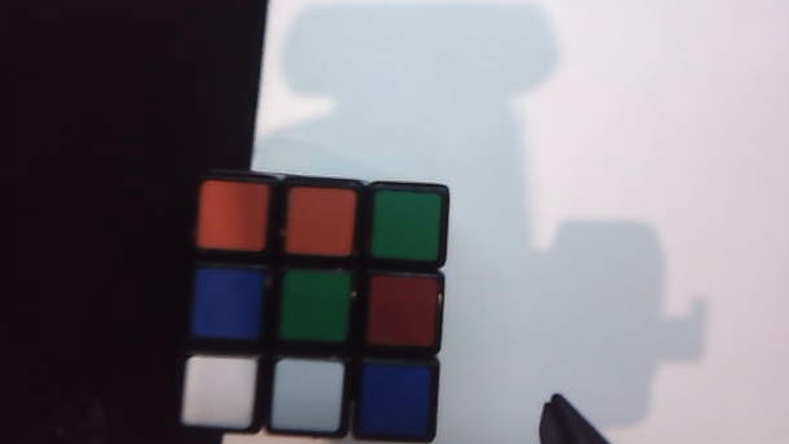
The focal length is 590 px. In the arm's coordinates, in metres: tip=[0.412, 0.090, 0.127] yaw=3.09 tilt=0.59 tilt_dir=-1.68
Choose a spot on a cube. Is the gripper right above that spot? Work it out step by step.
Cube: pixel (308, 405)
Spot straight below the gripper: (334, 363)
Error right in the image ≈ -0.005 m
Error up in the image ≈ -0.009 m
Image right, in the arm's axes = (cos(yaw), sin(yaw)) = (cos(3.09), sin(3.09)) = (-0.999, 0.052)
Image up, in the arm's axes = (-sin(yaw), cos(yaw)) = (-0.052, -0.999)
Move = error right × image right + error up × image up = -0.005 × (-0.999, 0.052) + (-0.009) × (-0.052, -0.999) = (0.005, 0.009) m
Target = tip + move = (0.412, 0.090) + (0.005, 0.009) = (0.417, 0.099) m
Distance to move = √(0.005² + 0.009²) = 0.010 m
Lined up (within 0.02 m)? 0.010 < 0.02, so yes
